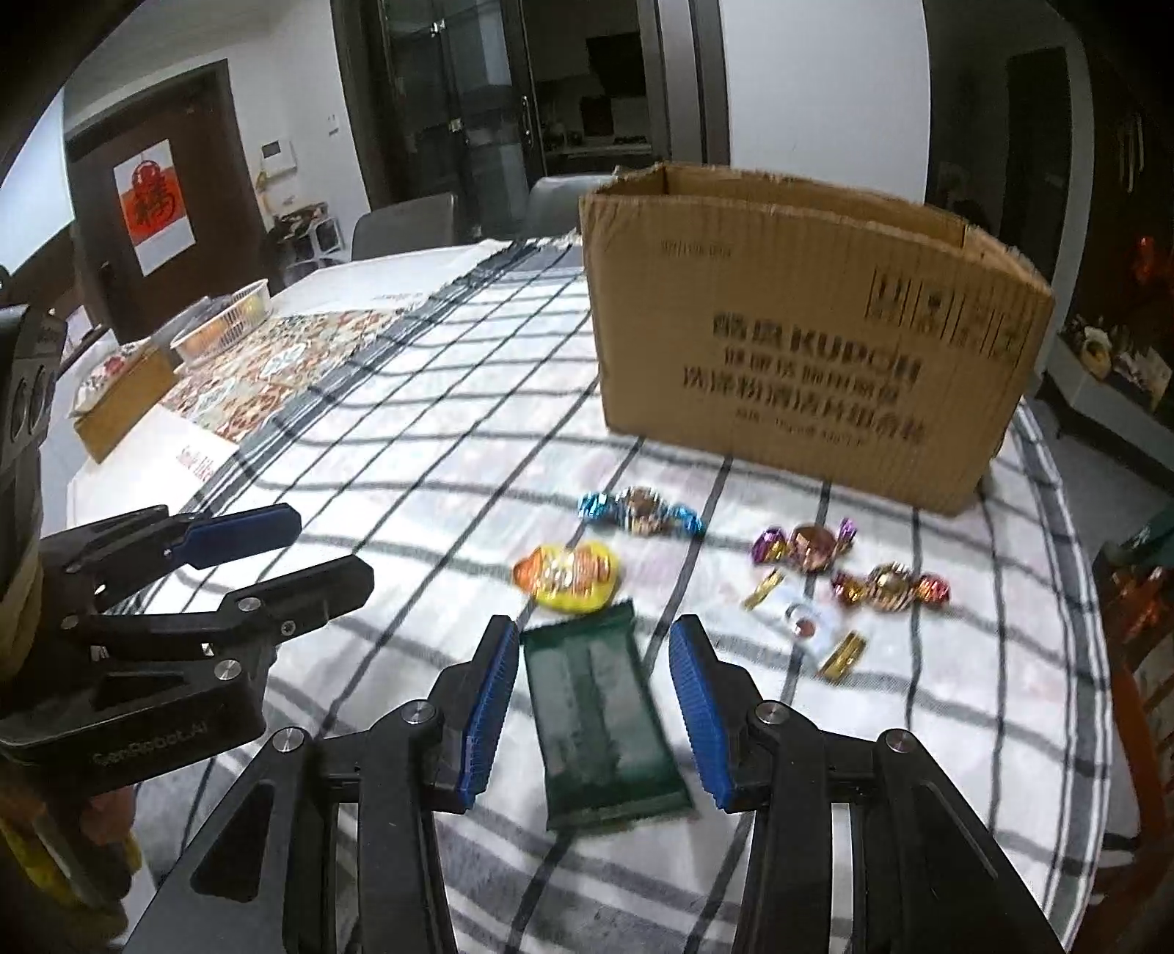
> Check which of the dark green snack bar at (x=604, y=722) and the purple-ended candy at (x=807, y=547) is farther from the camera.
the purple-ended candy
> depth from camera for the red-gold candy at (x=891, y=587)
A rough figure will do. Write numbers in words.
seventeen centimetres
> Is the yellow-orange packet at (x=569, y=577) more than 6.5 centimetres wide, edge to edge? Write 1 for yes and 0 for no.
0
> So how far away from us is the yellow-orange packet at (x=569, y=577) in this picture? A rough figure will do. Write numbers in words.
twenty centimetres
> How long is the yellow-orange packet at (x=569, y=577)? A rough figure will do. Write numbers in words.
five centimetres
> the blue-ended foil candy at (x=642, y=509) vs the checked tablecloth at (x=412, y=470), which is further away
the checked tablecloth
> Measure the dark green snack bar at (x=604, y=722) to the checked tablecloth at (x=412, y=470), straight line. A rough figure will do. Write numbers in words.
twenty-one centimetres
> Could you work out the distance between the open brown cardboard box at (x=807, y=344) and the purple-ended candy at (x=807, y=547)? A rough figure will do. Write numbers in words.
ten centimetres
